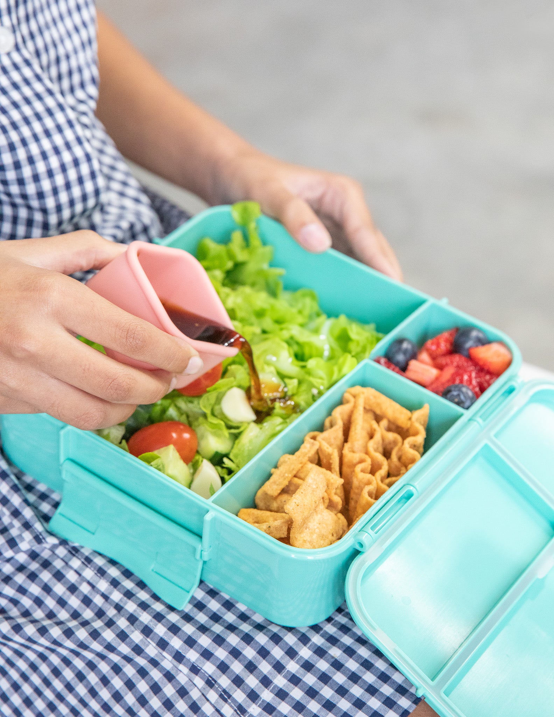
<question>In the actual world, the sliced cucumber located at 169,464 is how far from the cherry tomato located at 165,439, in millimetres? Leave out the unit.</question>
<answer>19</answer>
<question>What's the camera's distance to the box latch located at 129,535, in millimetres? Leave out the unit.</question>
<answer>473</answer>
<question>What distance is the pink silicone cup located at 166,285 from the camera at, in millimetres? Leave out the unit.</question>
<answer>493</answer>
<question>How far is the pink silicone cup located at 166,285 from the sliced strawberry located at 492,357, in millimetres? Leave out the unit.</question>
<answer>166</answer>
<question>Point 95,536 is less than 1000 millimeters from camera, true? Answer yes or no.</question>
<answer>yes</answer>
